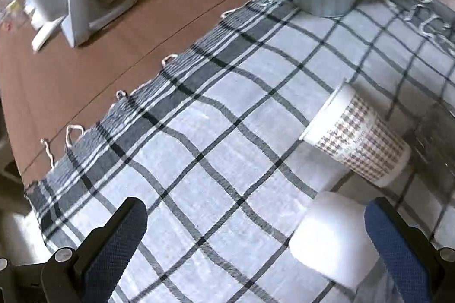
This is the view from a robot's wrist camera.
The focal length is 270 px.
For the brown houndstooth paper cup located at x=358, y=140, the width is 0.055 meters.
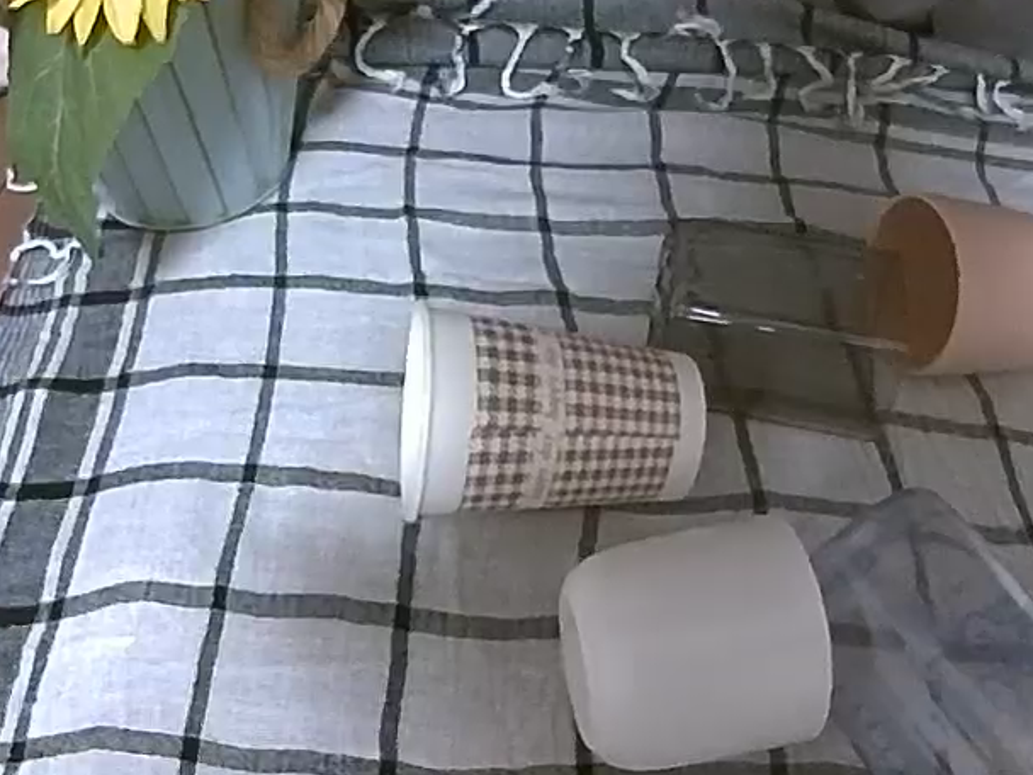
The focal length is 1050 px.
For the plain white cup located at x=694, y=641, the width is 0.071 meters.
